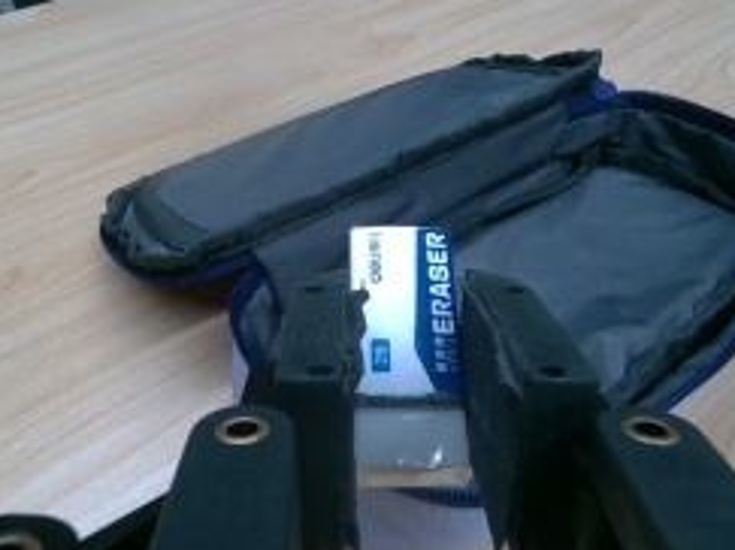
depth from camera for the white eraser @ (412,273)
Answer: 11.3 centimetres
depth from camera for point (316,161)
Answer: 26.2 centimetres
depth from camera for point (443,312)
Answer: 10.7 centimetres
